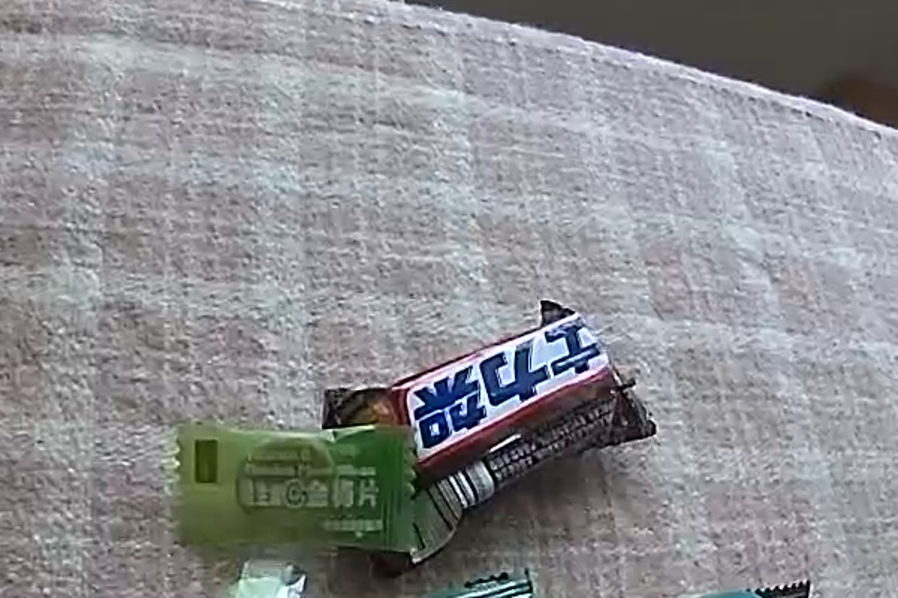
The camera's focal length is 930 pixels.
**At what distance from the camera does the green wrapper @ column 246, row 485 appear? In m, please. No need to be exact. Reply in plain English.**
Seen from the camera, the green wrapper @ column 246, row 485 lies at a depth of 0.18m.

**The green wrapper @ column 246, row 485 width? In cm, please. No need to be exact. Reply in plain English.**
The true width of the green wrapper @ column 246, row 485 is 2cm.

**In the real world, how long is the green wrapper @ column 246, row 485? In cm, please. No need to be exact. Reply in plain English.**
At full length, the green wrapper @ column 246, row 485 measures close to 5cm.

